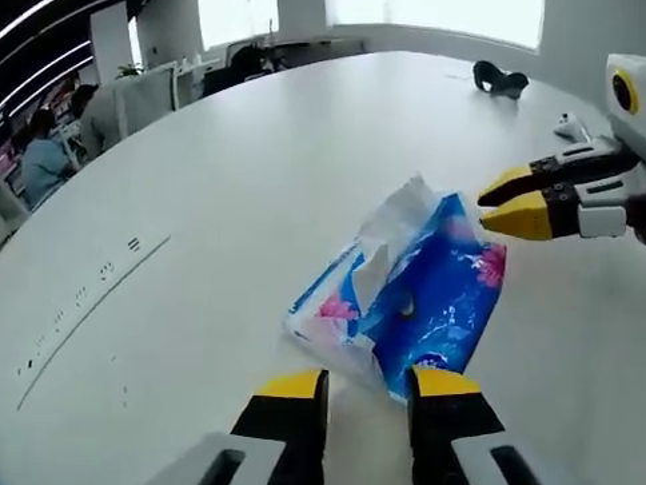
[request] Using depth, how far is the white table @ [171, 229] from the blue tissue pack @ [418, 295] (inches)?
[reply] It comes to 9.5 in.
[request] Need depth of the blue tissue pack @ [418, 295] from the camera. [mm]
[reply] The blue tissue pack @ [418, 295] sits about 159 mm away.
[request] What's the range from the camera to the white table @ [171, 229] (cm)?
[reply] I'd estimate 26.2 cm.
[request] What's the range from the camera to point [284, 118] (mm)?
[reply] Looks like 456 mm.
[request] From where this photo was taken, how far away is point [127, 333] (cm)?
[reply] Depth: 17.7 cm.
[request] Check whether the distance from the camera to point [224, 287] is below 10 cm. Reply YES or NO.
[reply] NO.
